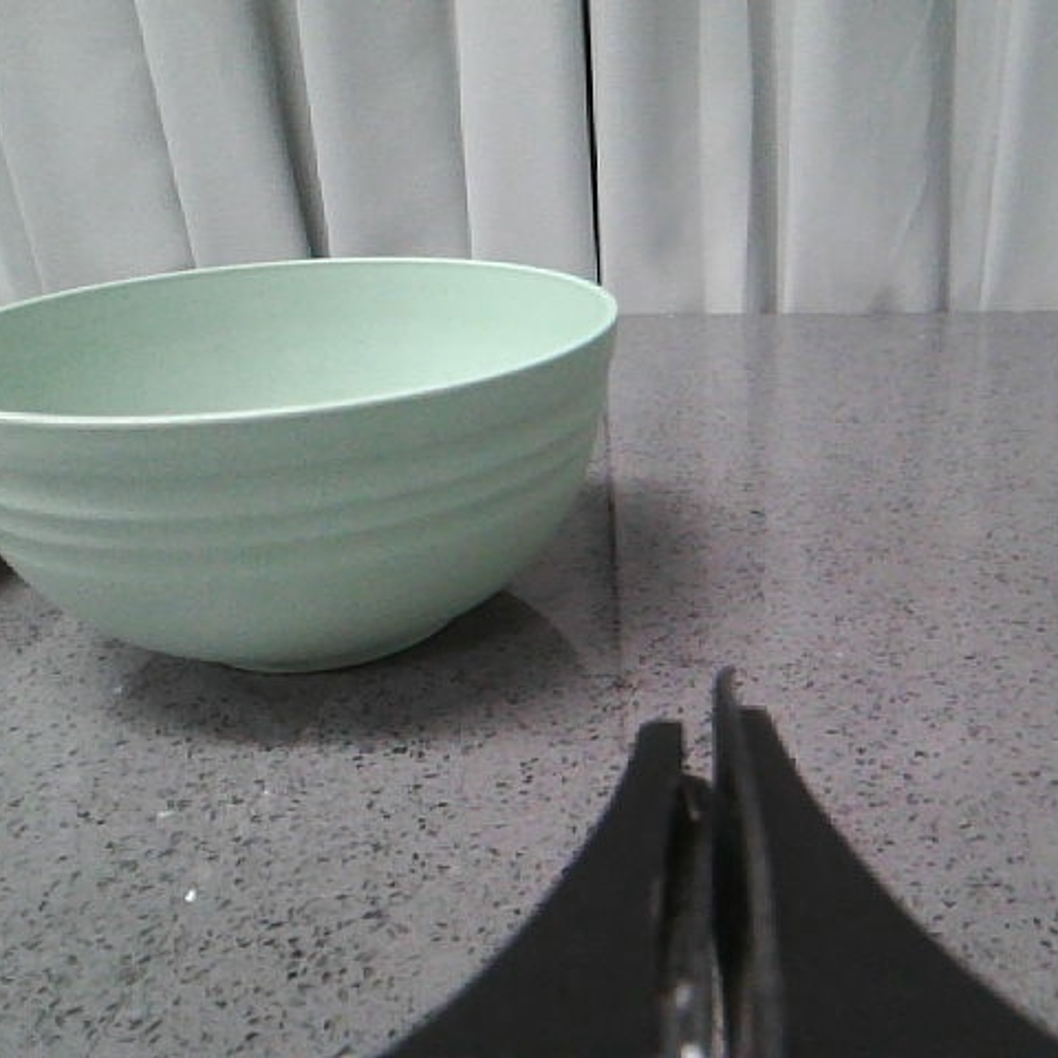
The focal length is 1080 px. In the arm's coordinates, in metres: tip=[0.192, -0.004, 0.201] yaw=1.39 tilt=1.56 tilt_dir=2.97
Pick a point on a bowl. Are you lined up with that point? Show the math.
Bowl: pixel (276, 468)
Where the gripper would land if lowered vertically: below the image
Error right in the image ≈ -0.096 m
Error up in the image ≈ 0.131 m
Image right, in the arm's axes = (cos(yaw), sin(yaw)) = (cos(1.39), sin(1.39)) = (0.180, 0.984)
Image up, in the arm's axes = (-sin(yaw), cos(yaw)) = (-0.984, 0.180)
Move = error right × image right + error up × image up = -0.096 × (0.180, 0.984) + 0.131 × (-0.984, 0.180) = (-0.146, -0.071) m
New position = tip + move = (0.192, -0.004) + (-0.146, -0.071) = (0.046, -0.075) m
Length of the move = √((-0.146)² + (-0.071)²) = 0.162 m
Lined up (within 0.02 m)? 0.162 ≥ 0.02, so no
